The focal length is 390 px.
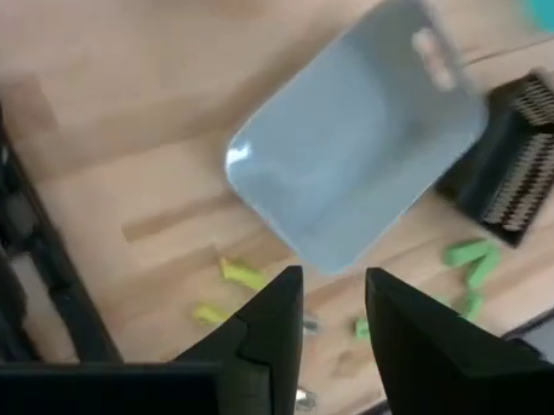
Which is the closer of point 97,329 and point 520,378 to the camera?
point 520,378

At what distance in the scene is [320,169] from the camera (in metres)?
0.363

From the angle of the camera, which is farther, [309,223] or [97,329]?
[309,223]

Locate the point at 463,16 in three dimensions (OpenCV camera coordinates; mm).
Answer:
(175, -180, 359)

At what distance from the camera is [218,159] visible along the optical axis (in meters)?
0.337

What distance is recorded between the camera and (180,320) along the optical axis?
0.368 metres

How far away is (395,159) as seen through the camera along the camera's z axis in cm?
37.8

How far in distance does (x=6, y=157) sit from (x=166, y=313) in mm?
178

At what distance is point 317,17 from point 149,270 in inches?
10.18

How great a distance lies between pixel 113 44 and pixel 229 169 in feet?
0.417

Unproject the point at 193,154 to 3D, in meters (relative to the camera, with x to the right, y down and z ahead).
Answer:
(-0.069, -0.044, 0.331)

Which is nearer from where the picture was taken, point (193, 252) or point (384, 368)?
point (384, 368)

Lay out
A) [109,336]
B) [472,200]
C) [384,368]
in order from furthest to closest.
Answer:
[472,200]
[109,336]
[384,368]

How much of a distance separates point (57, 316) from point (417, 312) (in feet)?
1.082

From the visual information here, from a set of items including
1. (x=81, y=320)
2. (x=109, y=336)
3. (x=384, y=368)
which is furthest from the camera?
(x=109, y=336)

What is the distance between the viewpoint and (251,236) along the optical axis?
0.364 meters

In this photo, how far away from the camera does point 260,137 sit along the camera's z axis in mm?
341

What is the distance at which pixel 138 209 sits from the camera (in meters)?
0.332

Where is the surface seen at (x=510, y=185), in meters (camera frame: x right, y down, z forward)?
(0.259, -0.024, 0.419)

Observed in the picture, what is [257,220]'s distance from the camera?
0.362 metres

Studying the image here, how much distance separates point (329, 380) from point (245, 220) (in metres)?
0.215

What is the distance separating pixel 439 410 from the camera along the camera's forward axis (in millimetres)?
61

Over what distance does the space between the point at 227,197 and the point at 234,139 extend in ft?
0.168
